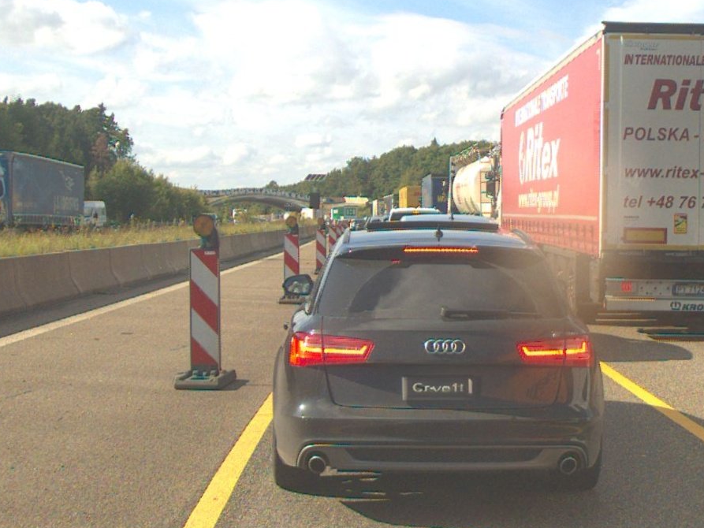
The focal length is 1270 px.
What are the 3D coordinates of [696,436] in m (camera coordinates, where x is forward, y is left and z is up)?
(9.16, -2.50, -1.20)

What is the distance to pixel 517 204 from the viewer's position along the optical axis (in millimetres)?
26870

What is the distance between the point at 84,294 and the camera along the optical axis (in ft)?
80.6

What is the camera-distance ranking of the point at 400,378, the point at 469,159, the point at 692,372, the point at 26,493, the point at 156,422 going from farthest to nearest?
the point at 469,159
the point at 692,372
the point at 156,422
the point at 26,493
the point at 400,378

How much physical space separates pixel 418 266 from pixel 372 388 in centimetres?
75

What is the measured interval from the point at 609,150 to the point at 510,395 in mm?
9893

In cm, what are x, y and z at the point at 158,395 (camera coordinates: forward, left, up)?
(1118, 166, -108)

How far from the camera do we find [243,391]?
11398mm

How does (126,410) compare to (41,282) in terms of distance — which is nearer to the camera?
(126,410)

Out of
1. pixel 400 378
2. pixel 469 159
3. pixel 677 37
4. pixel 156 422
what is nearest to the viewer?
pixel 400 378

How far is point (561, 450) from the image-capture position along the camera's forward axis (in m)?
6.35

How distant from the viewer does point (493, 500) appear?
258 inches

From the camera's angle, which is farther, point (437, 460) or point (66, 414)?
point (66, 414)

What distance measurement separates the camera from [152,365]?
13.4m

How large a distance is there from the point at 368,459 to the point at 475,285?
99cm

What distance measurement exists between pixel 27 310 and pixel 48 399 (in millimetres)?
10191

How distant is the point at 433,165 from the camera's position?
247 ft

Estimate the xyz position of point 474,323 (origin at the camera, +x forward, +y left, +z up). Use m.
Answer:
(6.39, -0.62, -0.28)

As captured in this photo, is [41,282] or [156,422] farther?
[41,282]

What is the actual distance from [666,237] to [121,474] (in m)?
10.1

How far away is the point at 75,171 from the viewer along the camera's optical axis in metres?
69.7

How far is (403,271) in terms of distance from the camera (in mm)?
6527

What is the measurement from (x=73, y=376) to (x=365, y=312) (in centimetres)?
654
